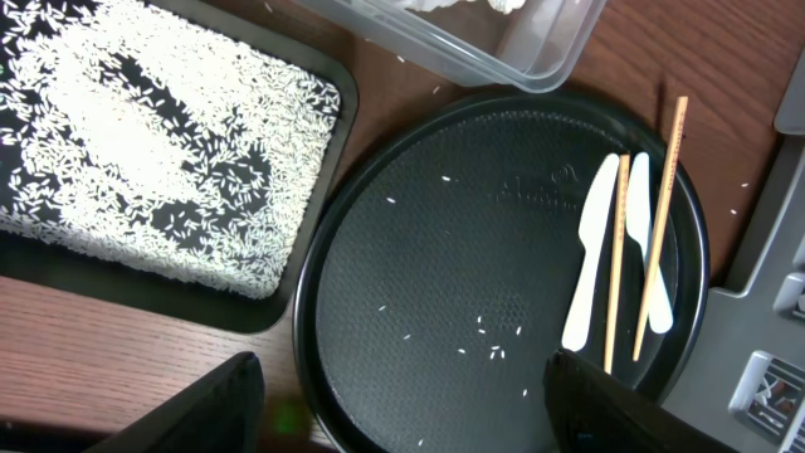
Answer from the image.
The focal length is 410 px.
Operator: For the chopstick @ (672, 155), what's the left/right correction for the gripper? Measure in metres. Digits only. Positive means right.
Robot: 0.214
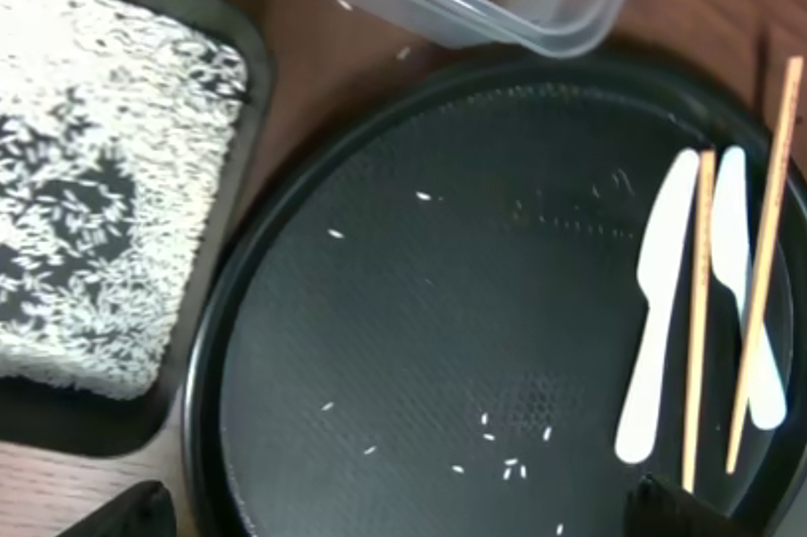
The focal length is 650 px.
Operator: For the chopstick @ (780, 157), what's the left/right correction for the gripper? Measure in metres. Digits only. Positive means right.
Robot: 0.193
